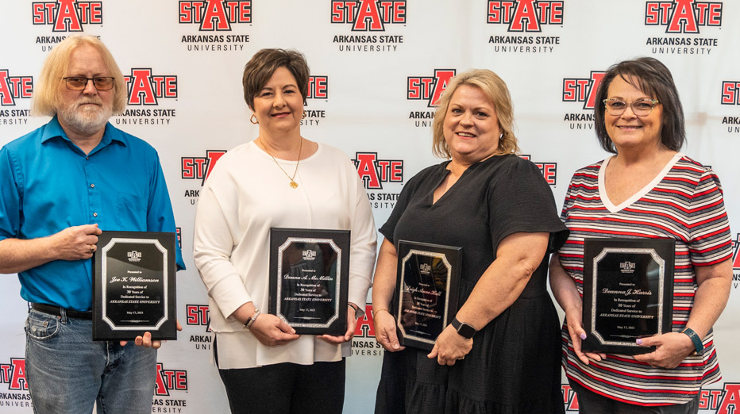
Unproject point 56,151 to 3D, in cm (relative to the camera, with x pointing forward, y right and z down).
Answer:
(165, -98, -17)

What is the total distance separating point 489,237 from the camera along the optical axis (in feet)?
5.23

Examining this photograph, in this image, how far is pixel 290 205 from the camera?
1.75 m

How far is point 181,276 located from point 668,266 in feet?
7.56

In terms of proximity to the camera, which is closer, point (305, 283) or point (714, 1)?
point (305, 283)

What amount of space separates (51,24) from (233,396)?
2.19m

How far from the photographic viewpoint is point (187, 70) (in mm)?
2689

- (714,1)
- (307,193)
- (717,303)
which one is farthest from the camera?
(714,1)

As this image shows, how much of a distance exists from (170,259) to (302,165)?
533mm

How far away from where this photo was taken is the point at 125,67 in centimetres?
274

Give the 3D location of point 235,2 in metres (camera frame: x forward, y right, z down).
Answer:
(2.64, -0.67, -1.02)

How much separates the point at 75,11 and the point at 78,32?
0.10 m

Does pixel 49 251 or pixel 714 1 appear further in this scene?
pixel 714 1

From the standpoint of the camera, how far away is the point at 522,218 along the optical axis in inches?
59.6

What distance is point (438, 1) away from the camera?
257 cm

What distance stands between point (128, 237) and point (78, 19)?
67.8 inches

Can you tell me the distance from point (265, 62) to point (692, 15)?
2099mm

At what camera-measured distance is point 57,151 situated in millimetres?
1650

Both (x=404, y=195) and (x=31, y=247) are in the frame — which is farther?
(x=404, y=195)

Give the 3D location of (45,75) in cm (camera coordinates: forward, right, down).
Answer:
(166, -102, -41)

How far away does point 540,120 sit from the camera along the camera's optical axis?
262 cm

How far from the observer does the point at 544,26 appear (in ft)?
8.43

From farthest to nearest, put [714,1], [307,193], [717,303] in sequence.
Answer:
[714,1] → [307,193] → [717,303]
